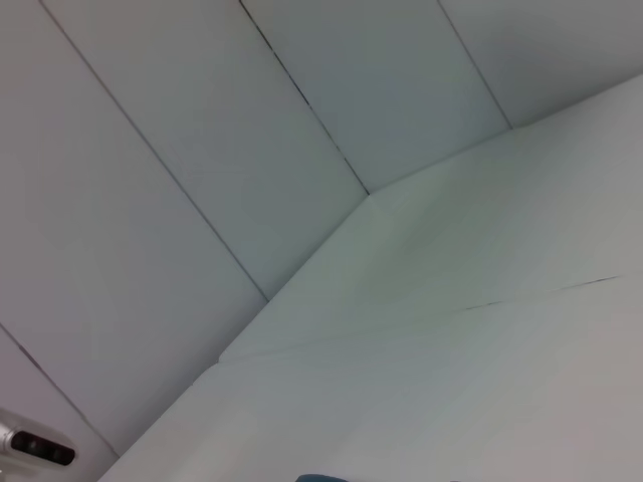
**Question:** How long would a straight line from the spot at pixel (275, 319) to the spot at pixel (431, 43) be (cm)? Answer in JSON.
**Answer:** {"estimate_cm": 60.1}

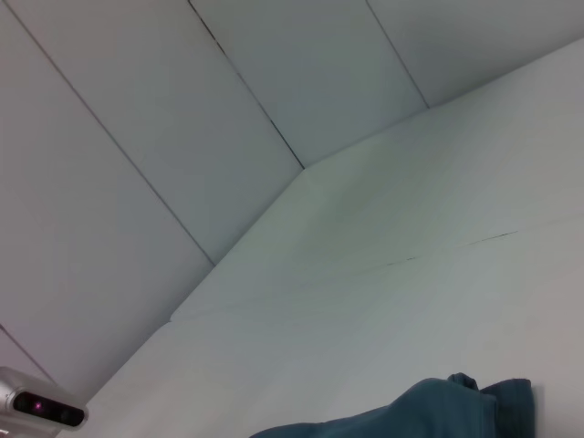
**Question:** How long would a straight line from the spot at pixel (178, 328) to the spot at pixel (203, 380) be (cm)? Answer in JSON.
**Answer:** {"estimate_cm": 28.4}

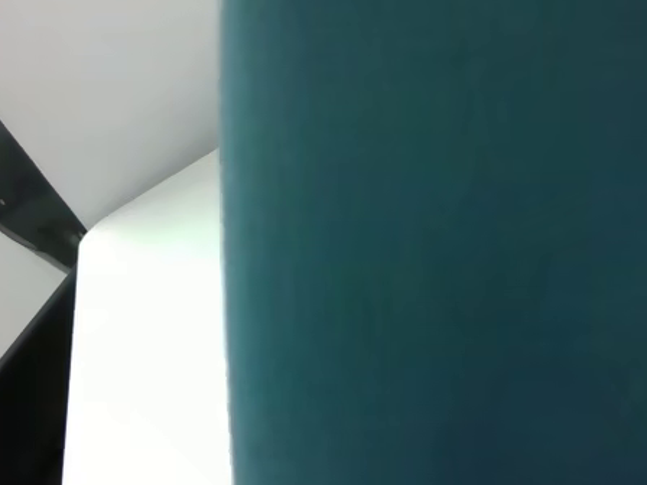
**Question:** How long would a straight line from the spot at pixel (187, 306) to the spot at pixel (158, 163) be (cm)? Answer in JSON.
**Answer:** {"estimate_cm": 24.8}

